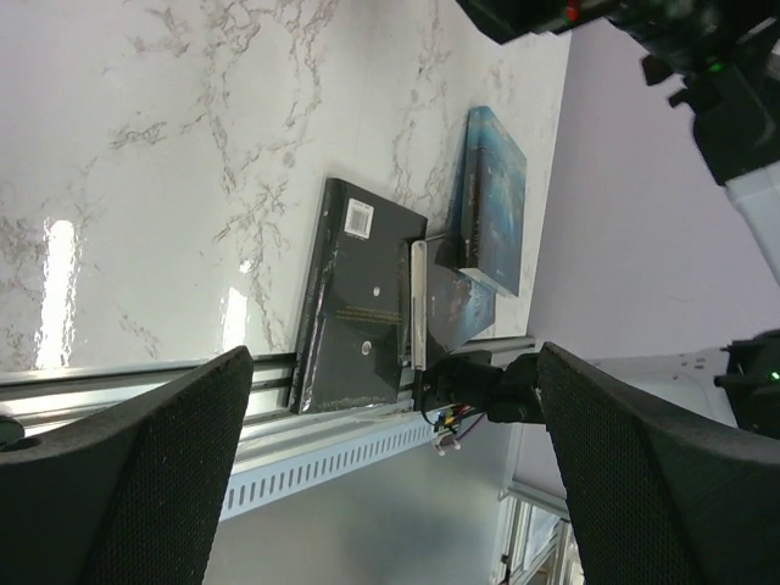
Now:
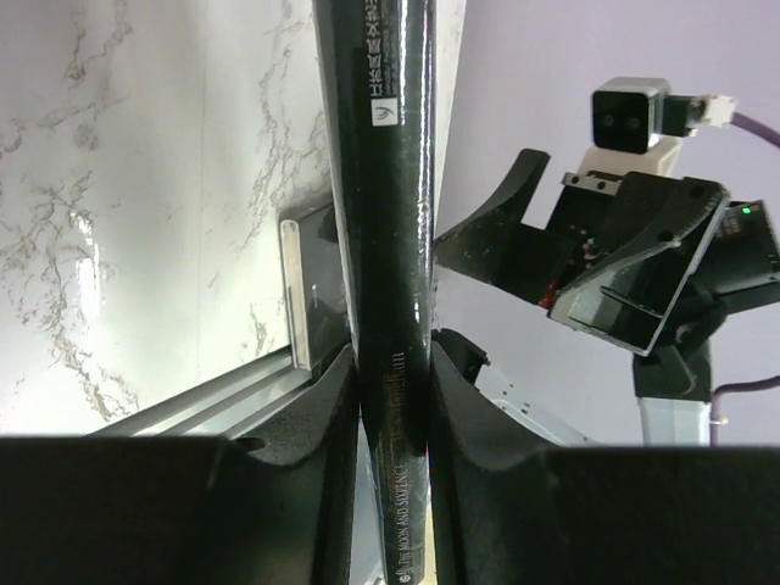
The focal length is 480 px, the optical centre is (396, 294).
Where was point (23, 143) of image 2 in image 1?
[259, 157]
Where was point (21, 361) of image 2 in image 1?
[234, 286]
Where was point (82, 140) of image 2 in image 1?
[286, 160]
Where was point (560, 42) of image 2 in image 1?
[646, 126]
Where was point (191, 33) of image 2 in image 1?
[353, 106]
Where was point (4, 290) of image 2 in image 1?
[235, 239]
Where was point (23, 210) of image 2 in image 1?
[252, 194]
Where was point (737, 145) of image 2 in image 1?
out of view
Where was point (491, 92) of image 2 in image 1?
[585, 170]
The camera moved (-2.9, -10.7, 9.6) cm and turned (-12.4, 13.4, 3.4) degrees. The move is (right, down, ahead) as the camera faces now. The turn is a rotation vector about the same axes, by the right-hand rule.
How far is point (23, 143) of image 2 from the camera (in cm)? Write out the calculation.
Same point in image 1: (259, 157)
Lens distortion: small
With the camera's turn undone = (259, 157) rotated by (12.4, -13.4, -3.4) degrees = (91, 26)
Disparity in y = 26 − 143 = -117 px
Pixels from centre = 26 − 294 = -268 px
Depth = (focal length × move down − pixels from centre × move ahead) ÷ disparity = (480 × (-10.7) − (-268) × 9.6) ÷ (-117) = (-5136 − (-2572.8)) ÷ (-117) = -2563.2 ÷ (-117) = 21.9 cm
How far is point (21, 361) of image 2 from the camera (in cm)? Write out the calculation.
Same point in image 1: (234, 286)
Lens distortion: small
With the camera's turn undone = (234, 286) rotated by (12.4, -13.4, -3.4) degrees = (85, 187)
Disparity in y = 187 − 361 = -174 px
Pixels from centre = 187 − 294 = -107 px
Depth = (focal length × move down − pixels from centre × move ahead) ÷ disparity = (480 × (-10.7) − (-107) × 9.6) ÷ (-174) = (-5136 − (-1027.2)) ÷ (-174) = -4108.8 ÷ (-174) = 23.6 cm
